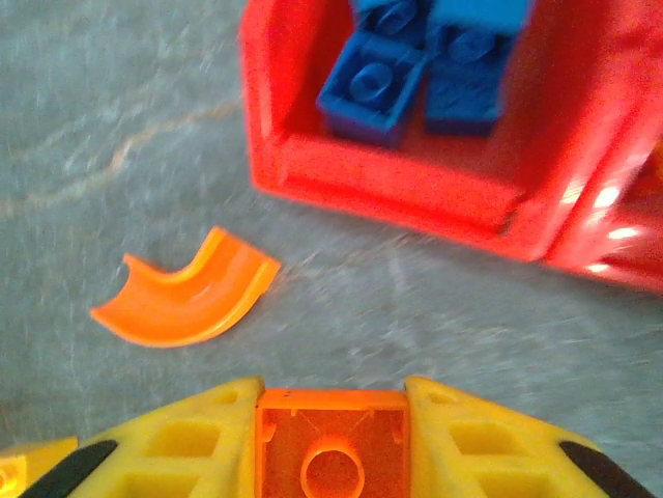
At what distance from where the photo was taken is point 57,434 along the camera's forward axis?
0.197 m

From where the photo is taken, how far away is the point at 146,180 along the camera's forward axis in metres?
0.217

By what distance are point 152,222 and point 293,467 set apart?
165 millimetres

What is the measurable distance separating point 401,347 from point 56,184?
0.207 m

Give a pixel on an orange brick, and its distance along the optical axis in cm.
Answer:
(332, 446), 8.2 cm

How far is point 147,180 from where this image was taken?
0.216 meters

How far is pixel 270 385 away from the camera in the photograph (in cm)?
18.7

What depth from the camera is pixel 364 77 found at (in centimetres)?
16.2

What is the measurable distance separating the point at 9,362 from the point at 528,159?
267mm

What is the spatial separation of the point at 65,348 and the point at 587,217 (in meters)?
0.241

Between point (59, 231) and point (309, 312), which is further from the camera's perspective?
point (59, 231)

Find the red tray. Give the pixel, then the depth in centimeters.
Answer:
(394, 187), 15.7 centimeters

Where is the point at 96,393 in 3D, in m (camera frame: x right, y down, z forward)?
(-0.118, 0.073, 0.198)

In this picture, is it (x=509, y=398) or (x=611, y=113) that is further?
(x=509, y=398)

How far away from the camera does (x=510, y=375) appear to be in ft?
0.567

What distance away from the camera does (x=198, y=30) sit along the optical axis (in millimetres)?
231

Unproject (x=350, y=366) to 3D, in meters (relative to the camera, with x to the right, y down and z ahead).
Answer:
(0.007, 0.055, 0.183)

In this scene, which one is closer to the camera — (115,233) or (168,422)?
(168,422)

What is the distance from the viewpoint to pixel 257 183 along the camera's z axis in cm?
17.3
